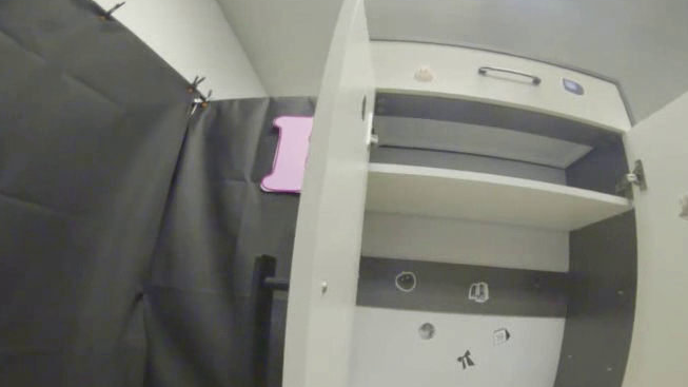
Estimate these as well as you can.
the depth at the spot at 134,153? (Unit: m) Maybe 0.777m.
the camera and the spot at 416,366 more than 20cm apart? yes
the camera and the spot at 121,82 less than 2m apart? yes
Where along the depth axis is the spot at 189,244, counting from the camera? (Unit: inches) It's 31.5in away.
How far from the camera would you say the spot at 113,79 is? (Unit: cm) Maybe 68.5cm.
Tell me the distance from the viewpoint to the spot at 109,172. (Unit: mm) Its depth is about 705mm.
